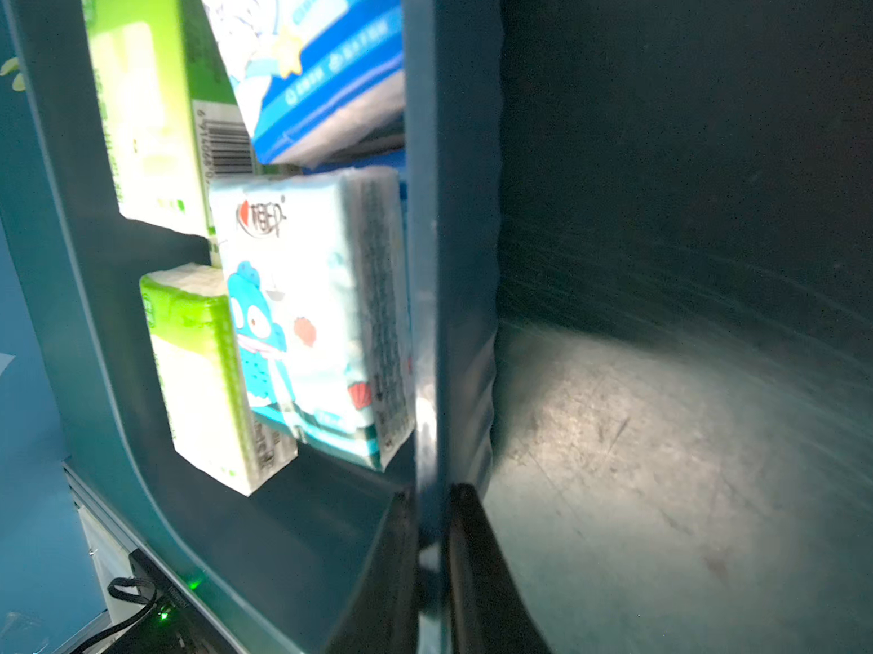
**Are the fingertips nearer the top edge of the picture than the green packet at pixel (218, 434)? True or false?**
False.

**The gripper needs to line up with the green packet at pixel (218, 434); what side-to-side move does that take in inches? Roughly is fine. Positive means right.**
-3

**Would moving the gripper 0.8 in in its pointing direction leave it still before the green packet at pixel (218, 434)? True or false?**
True.

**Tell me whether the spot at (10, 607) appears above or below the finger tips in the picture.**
Below.

